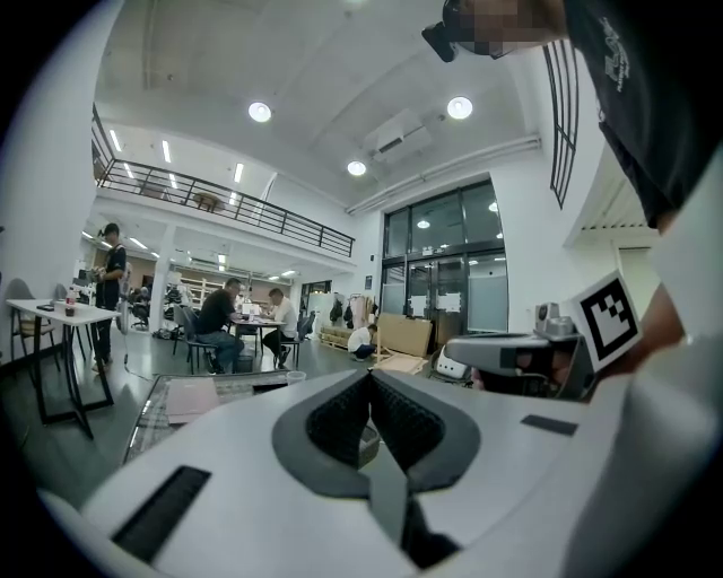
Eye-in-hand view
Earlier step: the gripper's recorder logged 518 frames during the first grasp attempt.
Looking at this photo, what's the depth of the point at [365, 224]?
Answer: It's roughly 5.88 m from the lens.
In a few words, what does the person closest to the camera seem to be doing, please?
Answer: Operating a hand-held gripper device
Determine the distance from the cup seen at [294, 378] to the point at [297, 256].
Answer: I get 4.43 m.
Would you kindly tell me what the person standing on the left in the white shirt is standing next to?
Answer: The person standing on the left is actually wearing a dark shirt, not a white one, and is next to a white-topped table.
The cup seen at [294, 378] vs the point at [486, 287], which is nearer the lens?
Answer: The nearer one is the cup seen at [294, 378].
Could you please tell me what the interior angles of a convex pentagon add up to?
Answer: The interior angles of a convex pentagon add up to 540 degrees.
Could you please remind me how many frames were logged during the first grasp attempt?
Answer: 518 frames
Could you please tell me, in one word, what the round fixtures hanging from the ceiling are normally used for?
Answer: Lighting
